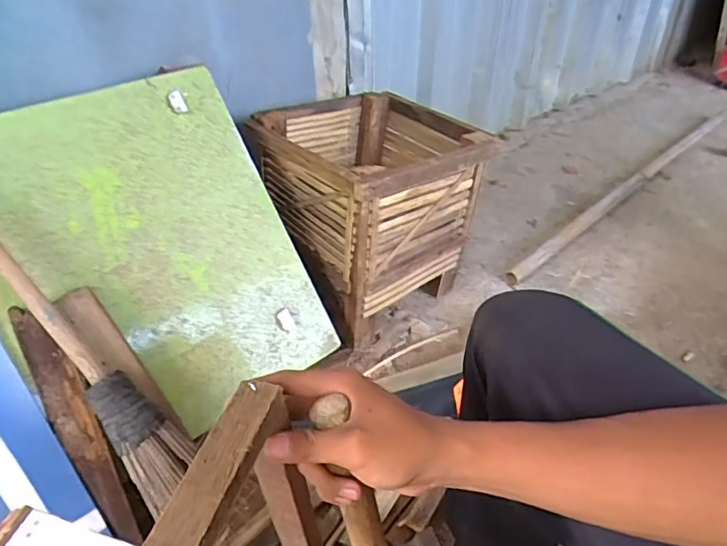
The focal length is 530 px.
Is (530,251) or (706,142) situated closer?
(530,251)

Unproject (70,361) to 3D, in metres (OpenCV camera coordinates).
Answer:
(-0.405, 0.122, 0.740)

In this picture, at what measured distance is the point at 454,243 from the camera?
3.808ft

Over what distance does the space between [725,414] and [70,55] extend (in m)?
0.996

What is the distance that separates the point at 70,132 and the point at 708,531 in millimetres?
896

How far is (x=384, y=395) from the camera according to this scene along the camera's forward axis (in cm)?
37.0

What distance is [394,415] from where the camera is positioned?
1.179 ft

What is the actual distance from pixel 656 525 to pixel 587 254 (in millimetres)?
1168

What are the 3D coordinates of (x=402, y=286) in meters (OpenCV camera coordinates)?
(0.081, 0.027, 1.094)

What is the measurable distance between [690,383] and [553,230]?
117.7 cm

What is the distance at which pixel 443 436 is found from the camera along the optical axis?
0.360 meters

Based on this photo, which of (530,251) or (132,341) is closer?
(132,341)

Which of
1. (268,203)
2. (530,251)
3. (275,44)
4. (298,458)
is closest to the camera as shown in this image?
(298,458)

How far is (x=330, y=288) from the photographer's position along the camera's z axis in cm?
107.3

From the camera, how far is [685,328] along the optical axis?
120.4cm

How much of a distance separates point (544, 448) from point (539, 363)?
8.6cm

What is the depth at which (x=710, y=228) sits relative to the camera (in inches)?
59.73

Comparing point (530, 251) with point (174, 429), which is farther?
point (530, 251)

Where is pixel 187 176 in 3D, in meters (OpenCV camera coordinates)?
(-0.293, -0.160, 0.890)

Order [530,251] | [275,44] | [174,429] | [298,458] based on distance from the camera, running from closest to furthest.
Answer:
[298,458] < [174,429] < [275,44] < [530,251]

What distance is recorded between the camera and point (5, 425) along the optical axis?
0.729 metres

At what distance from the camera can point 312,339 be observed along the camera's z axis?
0.984m

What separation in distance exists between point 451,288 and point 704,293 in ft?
2.015
